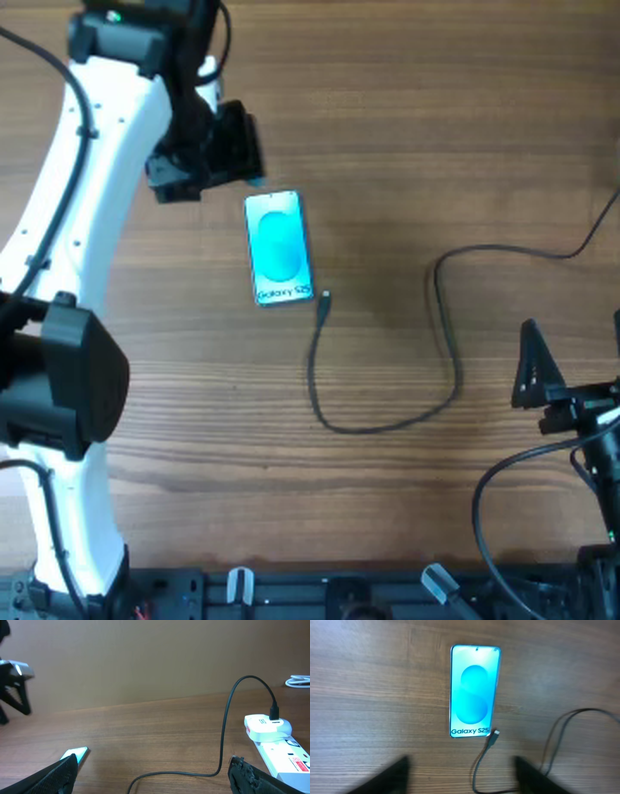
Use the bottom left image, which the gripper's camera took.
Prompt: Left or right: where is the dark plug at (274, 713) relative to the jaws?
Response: Right.

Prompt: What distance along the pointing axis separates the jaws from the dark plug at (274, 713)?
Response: About 21.6 cm.

